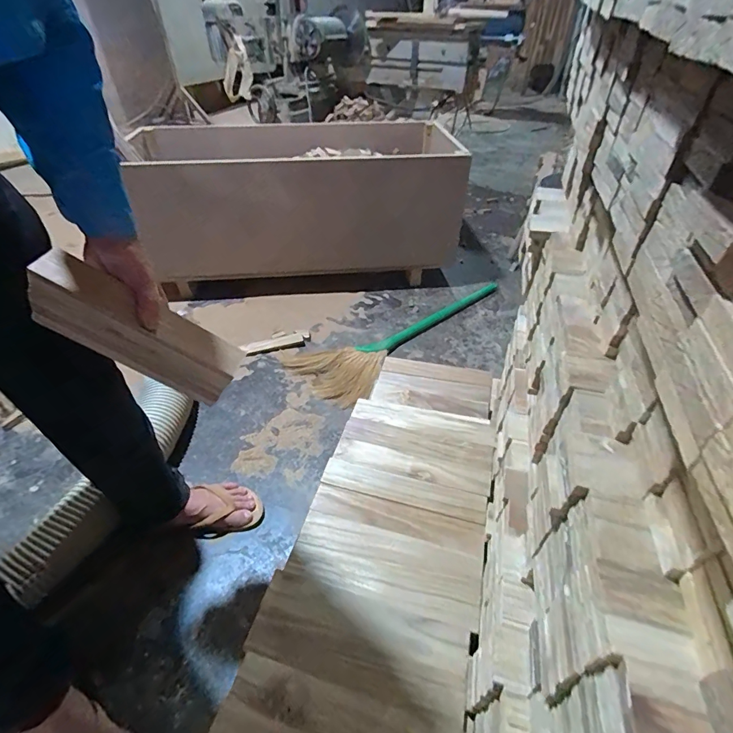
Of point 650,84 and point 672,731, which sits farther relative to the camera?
point 650,84

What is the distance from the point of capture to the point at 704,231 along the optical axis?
14.5cm

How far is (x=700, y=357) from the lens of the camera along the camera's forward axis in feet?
0.460

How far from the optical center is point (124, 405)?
74.9 centimetres

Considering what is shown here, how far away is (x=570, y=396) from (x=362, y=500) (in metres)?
0.364

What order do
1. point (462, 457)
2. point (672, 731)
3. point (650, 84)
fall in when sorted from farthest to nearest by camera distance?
point (462, 457) > point (650, 84) > point (672, 731)

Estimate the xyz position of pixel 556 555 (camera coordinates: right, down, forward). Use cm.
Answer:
(13.2, 13.1, 27.6)

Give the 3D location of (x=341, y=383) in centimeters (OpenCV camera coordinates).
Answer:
(-7.9, 5.5, 127.5)

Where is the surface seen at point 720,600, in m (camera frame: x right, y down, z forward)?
(0.159, 0.105, 0.179)

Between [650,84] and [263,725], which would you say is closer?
[650,84]

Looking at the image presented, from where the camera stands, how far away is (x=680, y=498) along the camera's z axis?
0.214 meters

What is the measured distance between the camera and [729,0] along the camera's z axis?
111 mm

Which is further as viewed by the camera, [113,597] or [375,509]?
[113,597]

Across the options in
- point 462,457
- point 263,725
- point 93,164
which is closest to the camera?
point 263,725

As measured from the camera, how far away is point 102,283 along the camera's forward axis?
0.480 meters

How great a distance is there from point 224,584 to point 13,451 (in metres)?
0.762

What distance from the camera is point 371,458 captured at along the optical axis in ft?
2.129

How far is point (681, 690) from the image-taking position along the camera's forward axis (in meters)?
0.173

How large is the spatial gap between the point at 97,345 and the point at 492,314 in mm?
1384

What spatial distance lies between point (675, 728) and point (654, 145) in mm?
277

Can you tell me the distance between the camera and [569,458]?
27.4 centimetres

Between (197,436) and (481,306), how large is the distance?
1.166m

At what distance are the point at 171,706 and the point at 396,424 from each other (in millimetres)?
623
